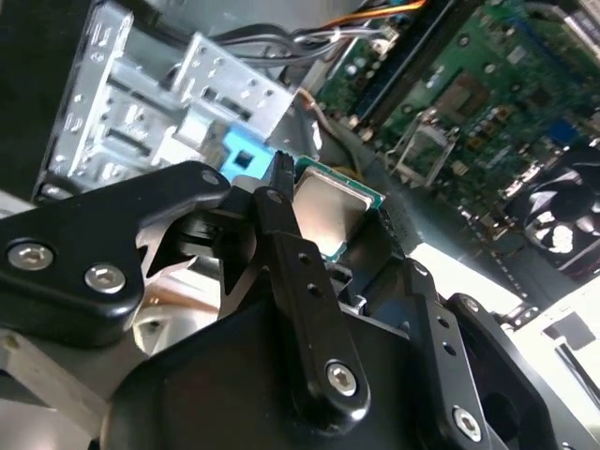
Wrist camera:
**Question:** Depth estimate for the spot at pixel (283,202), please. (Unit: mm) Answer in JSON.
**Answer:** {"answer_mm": 115}

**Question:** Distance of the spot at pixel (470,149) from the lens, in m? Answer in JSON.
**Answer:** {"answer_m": 0.394}

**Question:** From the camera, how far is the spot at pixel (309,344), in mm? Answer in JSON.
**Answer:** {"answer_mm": 68}

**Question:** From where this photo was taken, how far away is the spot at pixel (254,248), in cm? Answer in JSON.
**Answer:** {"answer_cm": 10.7}

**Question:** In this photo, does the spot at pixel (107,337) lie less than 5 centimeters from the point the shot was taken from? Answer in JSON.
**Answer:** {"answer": false}

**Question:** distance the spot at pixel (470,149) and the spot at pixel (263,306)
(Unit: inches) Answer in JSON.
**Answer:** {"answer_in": 14.9}

